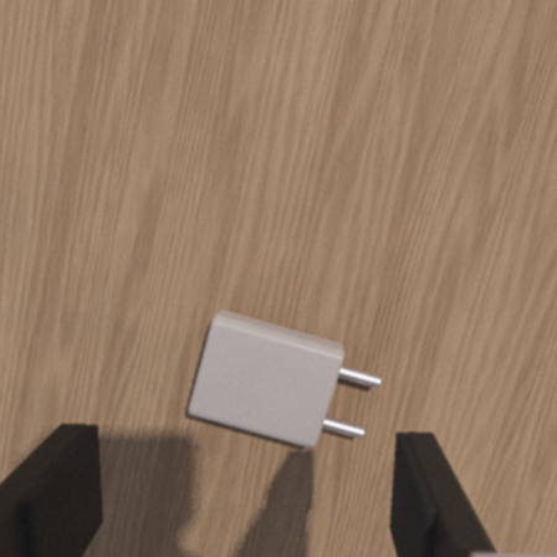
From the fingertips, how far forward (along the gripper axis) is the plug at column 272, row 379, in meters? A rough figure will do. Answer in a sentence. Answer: The remaining forward travel before the fingers are even with the plug at column 272, row 379 is 0.06 meters.
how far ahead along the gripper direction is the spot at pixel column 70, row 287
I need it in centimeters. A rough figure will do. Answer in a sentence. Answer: Depth-wise, along the approach, the spot at pixel column 70, row 287 lies in front of the fingers by 8 centimeters.
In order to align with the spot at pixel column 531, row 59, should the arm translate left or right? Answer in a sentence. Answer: With respect to the fingers, the spot at pixel column 531, row 59 is located on the right.
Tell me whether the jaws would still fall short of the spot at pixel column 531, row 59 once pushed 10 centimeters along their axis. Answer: No
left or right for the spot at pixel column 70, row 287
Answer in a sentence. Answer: The side of the gripper that the spot at pixel column 70, row 287 is on is the left.
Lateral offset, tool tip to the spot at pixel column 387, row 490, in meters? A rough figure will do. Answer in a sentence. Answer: To line the gripper up with the spot at pixel column 387, row 490, it needs to move 0.04 meters right.
